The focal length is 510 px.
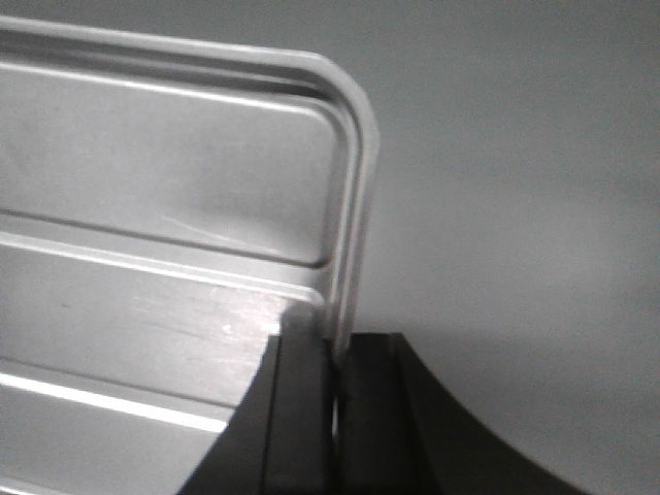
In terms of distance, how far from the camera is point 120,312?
0.450 feet

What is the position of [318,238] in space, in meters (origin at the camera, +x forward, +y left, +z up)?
(0.121, 0.003, -0.002)

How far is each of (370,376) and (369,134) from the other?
0.051 m

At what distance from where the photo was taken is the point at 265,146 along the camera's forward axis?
0.118 meters

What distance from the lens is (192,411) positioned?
14.2 centimetres

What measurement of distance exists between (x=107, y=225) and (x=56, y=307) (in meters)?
0.030

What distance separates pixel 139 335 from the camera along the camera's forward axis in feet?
0.453

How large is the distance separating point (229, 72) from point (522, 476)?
0.094 m

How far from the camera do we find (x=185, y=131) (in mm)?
120

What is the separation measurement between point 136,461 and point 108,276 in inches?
2.17

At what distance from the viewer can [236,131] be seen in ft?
0.388

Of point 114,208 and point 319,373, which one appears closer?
point 319,373

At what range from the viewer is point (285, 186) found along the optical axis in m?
0.119

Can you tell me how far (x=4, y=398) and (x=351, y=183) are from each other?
0.117m

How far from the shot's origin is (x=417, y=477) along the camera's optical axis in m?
0.073

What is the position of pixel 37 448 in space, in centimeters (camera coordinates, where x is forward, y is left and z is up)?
(15.2, 8.7, -6.5)

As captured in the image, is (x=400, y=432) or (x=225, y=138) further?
(x=225, y=138)

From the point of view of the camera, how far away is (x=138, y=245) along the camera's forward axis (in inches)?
5.17

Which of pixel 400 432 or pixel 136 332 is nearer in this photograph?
pixel 400 432

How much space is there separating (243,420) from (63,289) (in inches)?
3.20

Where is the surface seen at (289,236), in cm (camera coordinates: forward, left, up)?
(12.2, 1.0, -0.1)
